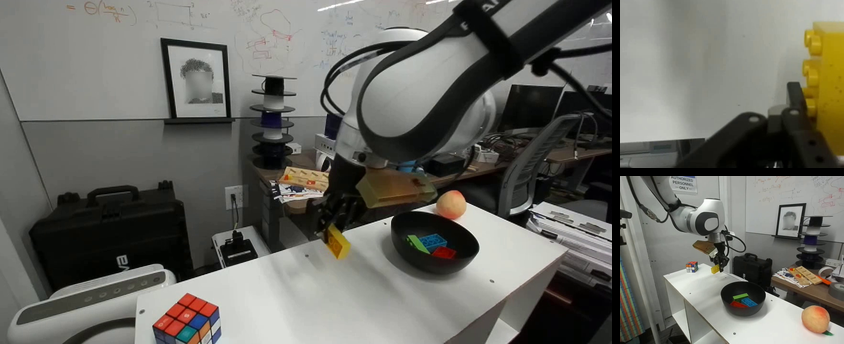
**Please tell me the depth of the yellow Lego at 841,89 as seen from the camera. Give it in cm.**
Maybe 12.1 cm.

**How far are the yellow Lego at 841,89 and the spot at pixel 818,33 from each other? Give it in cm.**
Just about 2.8 cm.

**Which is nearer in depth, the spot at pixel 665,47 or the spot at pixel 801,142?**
Closer: the spot at pixel 801,142

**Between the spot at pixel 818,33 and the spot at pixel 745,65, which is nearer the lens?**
The spot at pixel 818,33 sits closer.

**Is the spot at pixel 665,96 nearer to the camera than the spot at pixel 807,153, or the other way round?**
The spot at pixel 807,153, I think.

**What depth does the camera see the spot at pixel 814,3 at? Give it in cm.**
Around 20.0 cm.

